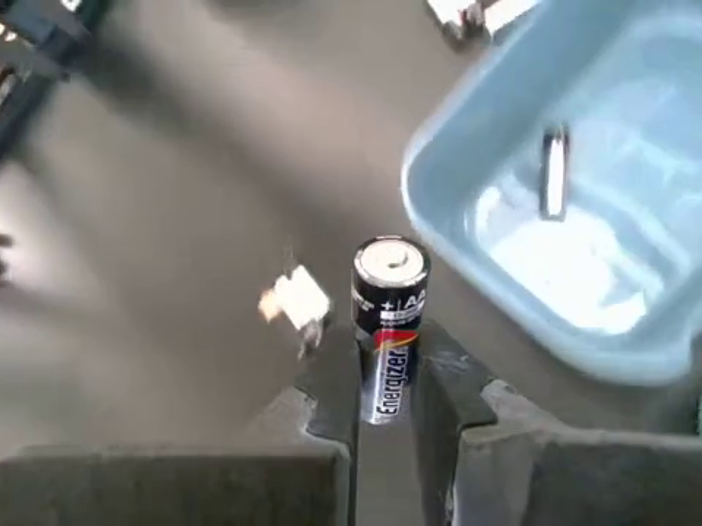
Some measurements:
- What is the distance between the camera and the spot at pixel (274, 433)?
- 59 mm or so.
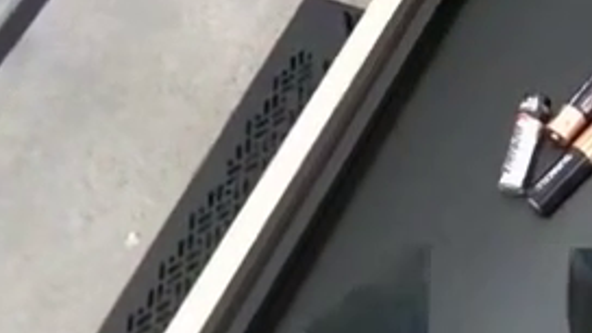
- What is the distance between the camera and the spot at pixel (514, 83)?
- 345 mm or so.
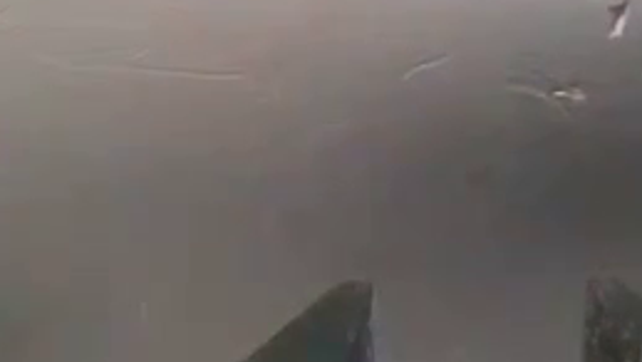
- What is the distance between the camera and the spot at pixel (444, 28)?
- 173 mm or so.
